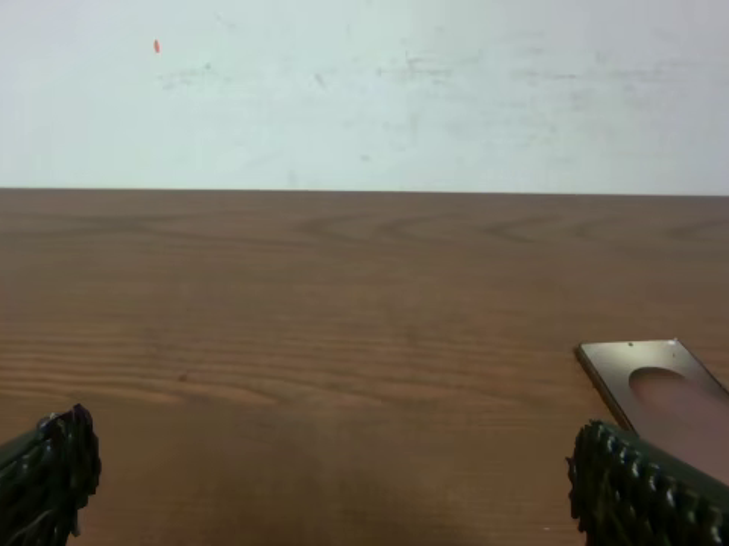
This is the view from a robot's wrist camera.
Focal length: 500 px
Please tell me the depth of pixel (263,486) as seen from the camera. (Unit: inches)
Maybe 10.2 inches.
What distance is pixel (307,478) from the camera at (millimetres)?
About 265 millimetres from the camera.
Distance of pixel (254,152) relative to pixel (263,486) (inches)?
Close to 15.2 inches.
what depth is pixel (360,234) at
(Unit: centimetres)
50.0 centimetres from the camera.
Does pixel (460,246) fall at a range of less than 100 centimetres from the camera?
yes
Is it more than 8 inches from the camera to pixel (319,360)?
yes
